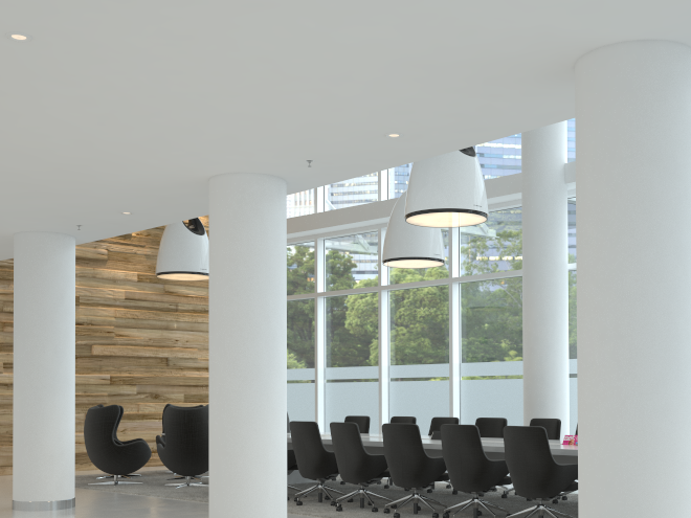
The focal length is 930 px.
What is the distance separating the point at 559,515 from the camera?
9.18 m

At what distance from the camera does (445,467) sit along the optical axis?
9.33 m

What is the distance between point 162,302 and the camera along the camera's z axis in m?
17.4

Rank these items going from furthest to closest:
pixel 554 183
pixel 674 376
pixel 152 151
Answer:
pixel 554 183, pixel 152 151, pixel 674 376

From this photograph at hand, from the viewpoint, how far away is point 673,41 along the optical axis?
497 centimetres

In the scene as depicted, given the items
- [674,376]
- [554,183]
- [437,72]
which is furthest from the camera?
[554,183]

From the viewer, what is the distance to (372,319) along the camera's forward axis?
16.6 meters

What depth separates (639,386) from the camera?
470cm

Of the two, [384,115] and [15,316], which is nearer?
[384,115]

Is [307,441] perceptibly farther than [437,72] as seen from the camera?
Yes

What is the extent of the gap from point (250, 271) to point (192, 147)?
46.5 inches

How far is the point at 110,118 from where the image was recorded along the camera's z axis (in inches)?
254

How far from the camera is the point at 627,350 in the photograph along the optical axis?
4.75m

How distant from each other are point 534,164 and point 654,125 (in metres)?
8.58

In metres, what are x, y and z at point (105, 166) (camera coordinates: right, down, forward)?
(-1.92, -0.72, 7.76)

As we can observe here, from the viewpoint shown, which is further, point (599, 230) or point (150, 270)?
point (150, 270)

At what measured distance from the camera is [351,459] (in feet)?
32.2

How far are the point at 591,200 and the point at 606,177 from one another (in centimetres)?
15

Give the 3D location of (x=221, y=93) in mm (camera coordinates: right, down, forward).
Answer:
(-753, -998, 5920)

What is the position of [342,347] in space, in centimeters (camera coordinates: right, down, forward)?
(-5, 163, 1706)

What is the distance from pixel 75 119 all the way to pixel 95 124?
0.14 m

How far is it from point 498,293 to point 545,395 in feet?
7.76

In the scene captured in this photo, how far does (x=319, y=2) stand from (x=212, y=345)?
3.91 meters
